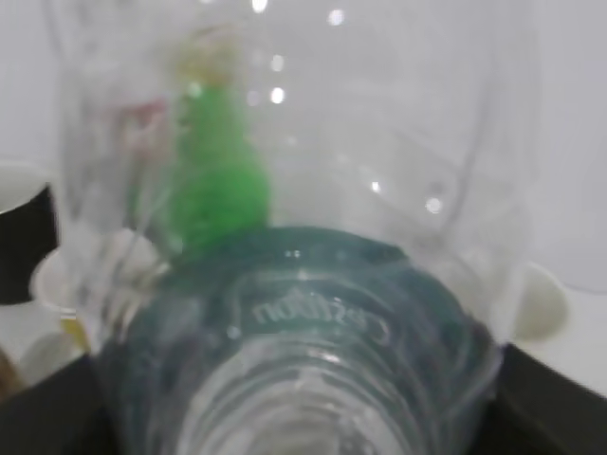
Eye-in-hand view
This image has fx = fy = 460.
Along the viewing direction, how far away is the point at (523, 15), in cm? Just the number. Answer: 30.1
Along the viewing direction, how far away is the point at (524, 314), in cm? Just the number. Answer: 28.5
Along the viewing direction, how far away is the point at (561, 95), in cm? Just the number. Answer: 32.1
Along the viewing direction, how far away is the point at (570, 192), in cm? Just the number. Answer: 36.0
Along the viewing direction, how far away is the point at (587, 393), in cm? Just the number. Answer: 6.8
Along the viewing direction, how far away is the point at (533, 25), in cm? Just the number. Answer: 30.2
